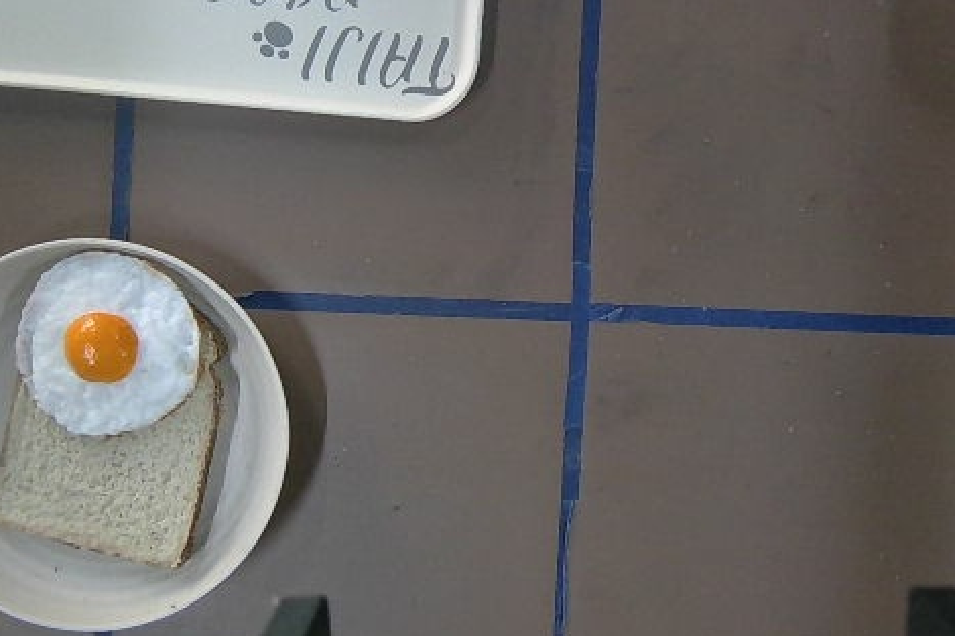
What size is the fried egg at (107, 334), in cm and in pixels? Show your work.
Physical size ≈ 9.1 cm
Endpoints: (107, 252), (107, 433)
Apparent size = 433 − 252 = 181 px
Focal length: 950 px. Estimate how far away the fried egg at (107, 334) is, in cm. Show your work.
Depth = focal length × physical size / apparent size = 950 × 9.1 / 181 = 47.8 cm
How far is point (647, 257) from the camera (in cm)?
51.0
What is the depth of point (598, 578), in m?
0.512
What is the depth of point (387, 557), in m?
0.508
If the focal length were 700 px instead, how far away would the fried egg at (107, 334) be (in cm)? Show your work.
Depth = focal length × physical size / apparent size = 700 × 9.1 / 181 = 35.2 cm
